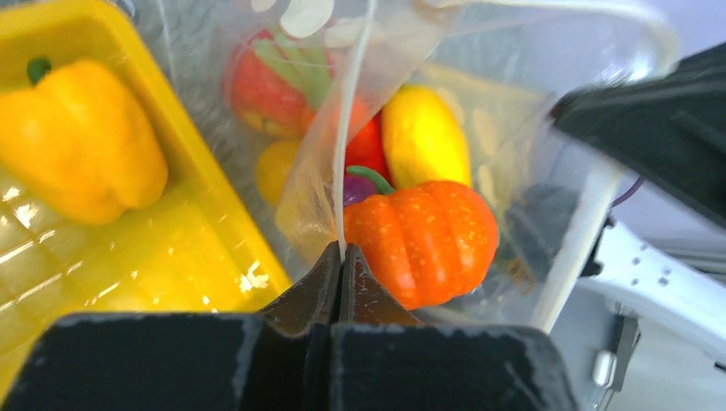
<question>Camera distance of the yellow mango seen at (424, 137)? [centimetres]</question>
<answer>Its depth is about 22 centimetres.</answer>
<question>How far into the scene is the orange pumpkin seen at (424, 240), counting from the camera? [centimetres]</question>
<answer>Approximately 15 centimetres.</answer>
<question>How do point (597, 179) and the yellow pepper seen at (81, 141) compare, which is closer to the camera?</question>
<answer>Point (597, 179), it seems.</answer>
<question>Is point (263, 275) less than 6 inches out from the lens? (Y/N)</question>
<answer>N</answer>
